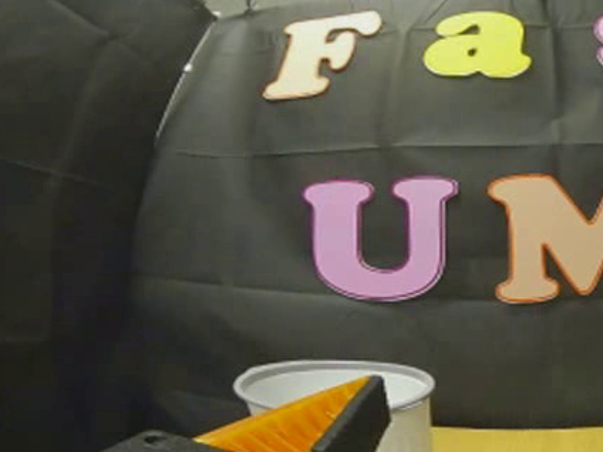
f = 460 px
How much distance separates the camera from point (x=339, y=125)? About 0.654 metres
Figure out whether point (x=444, y=103) or point (x=343, y=434) is nearer the camera. Point (x=343, y=434)
Under 0.5 metres from the camera, point (x=189, y=394)? Write 1 for yes and 0 for no. 0
How far back from the lens is point (x=443, y=321)? About 0.557 metres
Check if point (x=262, y=233) is closer to camera than point (x=231, y=442). Write 1 for yes and 0 for no. 0
